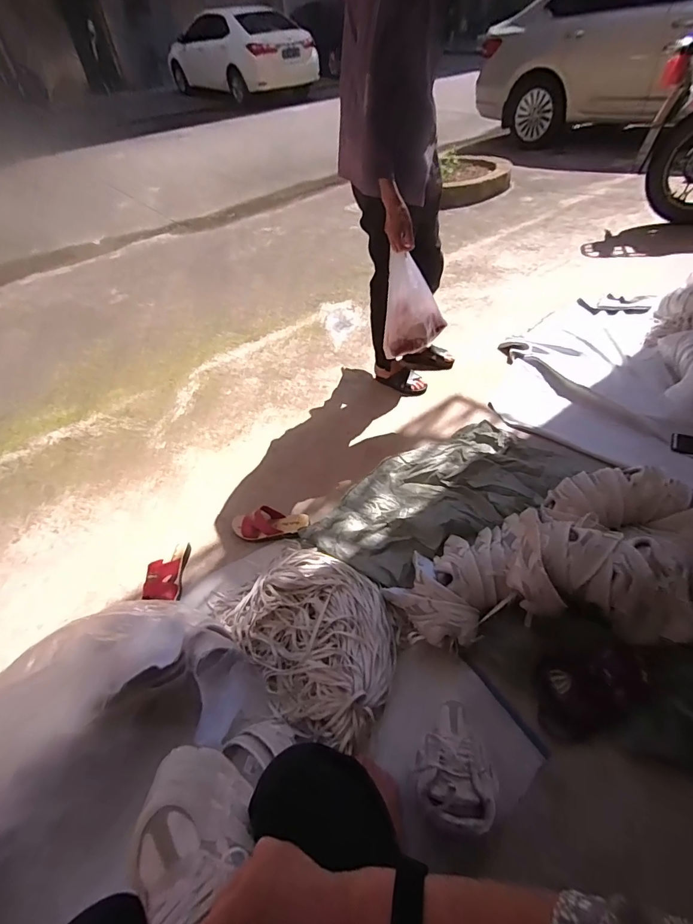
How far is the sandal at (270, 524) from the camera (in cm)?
118.0
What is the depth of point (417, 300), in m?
1.18
